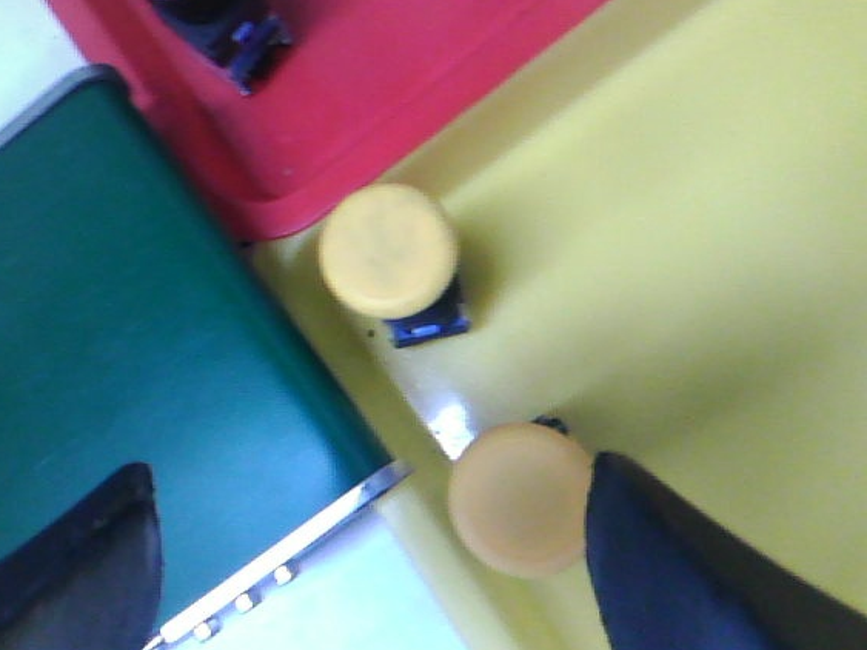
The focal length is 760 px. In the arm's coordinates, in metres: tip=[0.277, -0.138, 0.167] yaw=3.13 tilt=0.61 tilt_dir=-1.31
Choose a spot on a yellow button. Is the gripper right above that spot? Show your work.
Yellow button: pixel (390, 250)
Spot straight below the gripper: (448, 502)
Offset right in the image ≈ -0.013 m
Offset up in the image ≈ 0.067 m
Image right, in the arm's axes = (cos(yaw), sin(yaw)) = (cos(3.13), sin(3.13)) = (-1.000, 0.012)
Image up, in the arm's axes = (-sin(yaw), cos(yaw)) = (-0.012, -1.000)
Move = offset right × image right + offset up × image up = -0.013 × (-1.000, 0.012) + 0.067 × (-0.012, -1.000) = (0.012, -0.067) m
New position = tip + move = (0.277, -0.138) + (0.012, -0.067) = (0.289, -0.205) m
Length of the move = √(0.012² + (-0.067)²) = 0.068 m
Lined up (within 0.02 m)? 0.068 ≥ 0.02, so no
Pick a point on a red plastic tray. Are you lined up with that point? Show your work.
Red plastic tray: pixel (402, 39)
Spot straight below the gripper: (448, 502)
Offset right in the image ≈ -0.017 m
Offset up in the image ≈ 0.173 m
Image right, in the arm's axes = (cos(yaw), sin(yaw)) = (cos(3.13), sin(3.13)) = (-1.000, 0.012)
Image up, in the arm's axes = (-sin(yaw), cos(yaw)) = (-0.012, -1.000)
Move = offset right × image right + offset up × image up = -0.017 × (-1.000, 0.012) + 0.173 × (-0.012, -1.000) = (0.015, -0.173) m
New position = tip + move = (0.277, -0.138) + (0.015, -0.173) = (0.292, -0.311) m
Length of the move = √(0.015² + (-0.173)²) = 0.174 m
Lined up (within 0.02 m)? 0.174 ≥ 0.02, so no
